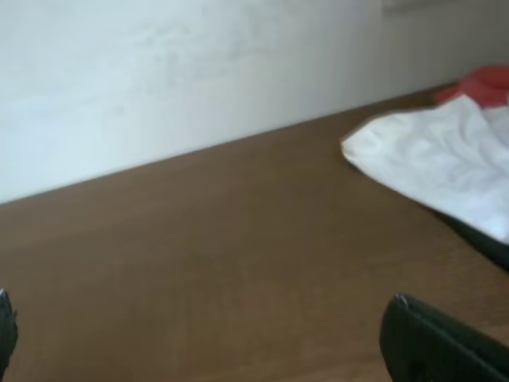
In this picture, the white cloth at (491, 163) is left of the gripper or right?

right

How far must the end effector move forward until its tips are level with the white cloth at (491, 163)? Report lengths in centimeters. A rough figure will do. Leave out the unit.

29

